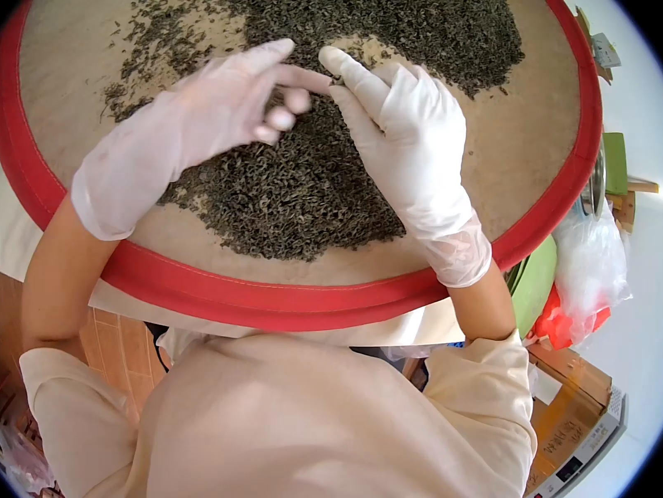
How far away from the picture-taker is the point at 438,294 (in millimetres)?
281

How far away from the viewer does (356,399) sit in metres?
0.191

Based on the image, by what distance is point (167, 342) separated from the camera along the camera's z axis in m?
0.368

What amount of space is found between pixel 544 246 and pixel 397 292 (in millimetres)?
438

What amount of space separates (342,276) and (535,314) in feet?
1.844

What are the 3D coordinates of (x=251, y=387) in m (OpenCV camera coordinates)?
(-0.071, 0.125, 0.199)

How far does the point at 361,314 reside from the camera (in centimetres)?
26.0

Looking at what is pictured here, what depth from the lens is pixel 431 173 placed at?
5.61 inches

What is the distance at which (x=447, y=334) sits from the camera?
408 mm

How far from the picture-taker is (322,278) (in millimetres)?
268

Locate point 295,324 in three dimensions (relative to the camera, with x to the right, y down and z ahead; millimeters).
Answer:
(-35, 74, 241)

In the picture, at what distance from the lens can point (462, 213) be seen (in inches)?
6.74

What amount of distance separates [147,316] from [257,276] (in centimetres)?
15.7

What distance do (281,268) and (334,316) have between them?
0.238ft

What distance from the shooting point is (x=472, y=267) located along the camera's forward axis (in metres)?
0.199

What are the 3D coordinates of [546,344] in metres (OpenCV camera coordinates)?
(0.838, 0.364, 0.671)

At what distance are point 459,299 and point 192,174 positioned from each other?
0.992 feet
